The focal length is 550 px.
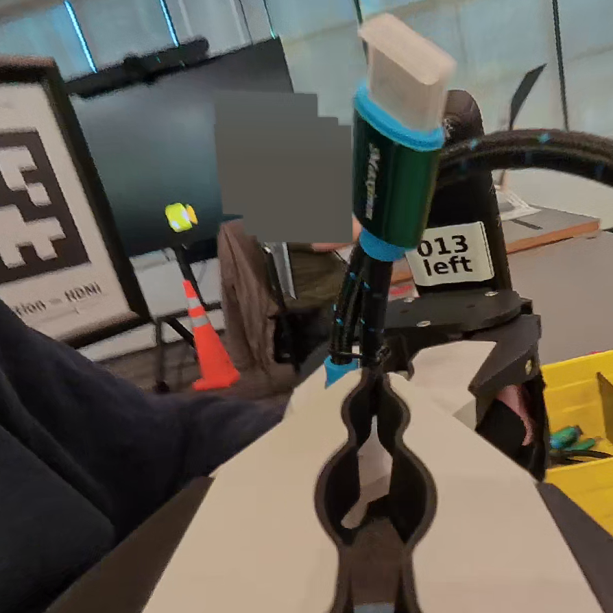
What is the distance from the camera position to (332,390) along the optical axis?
119 millimetres

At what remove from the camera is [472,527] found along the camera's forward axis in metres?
0.077

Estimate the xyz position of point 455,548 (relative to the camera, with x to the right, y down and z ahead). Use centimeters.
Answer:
(2.2, 3.6, 7.3)

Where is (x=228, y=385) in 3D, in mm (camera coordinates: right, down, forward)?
(-513, 588, 3805)

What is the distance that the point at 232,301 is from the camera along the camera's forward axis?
263.5 cm

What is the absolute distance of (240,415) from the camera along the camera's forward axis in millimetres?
406

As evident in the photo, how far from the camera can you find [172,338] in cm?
510.6

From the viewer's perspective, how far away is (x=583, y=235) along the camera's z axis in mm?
1781

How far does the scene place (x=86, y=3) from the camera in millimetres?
5192

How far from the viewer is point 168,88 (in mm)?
3833

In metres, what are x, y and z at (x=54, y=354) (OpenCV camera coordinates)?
(-0.169, 0.041, 0.400)

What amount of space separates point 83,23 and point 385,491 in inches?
227.00

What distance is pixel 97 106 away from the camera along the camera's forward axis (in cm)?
389.4
